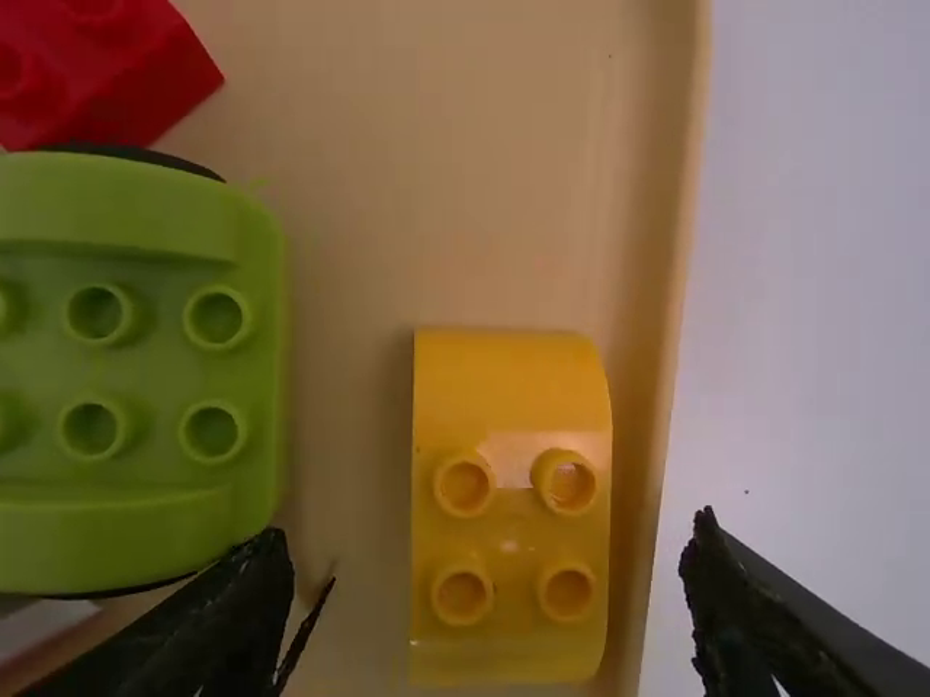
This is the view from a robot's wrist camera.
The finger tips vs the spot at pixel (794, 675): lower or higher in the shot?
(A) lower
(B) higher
(B) higher
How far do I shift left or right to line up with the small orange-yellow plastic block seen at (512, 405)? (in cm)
0.5 cm to the right
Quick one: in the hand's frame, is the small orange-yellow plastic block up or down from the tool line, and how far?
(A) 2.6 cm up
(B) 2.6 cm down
(A) 2.6 cm up
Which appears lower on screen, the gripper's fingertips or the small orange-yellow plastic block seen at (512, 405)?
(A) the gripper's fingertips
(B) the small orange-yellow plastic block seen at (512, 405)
(A) the gripper's fingertips
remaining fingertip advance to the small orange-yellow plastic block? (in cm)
0.6 cm
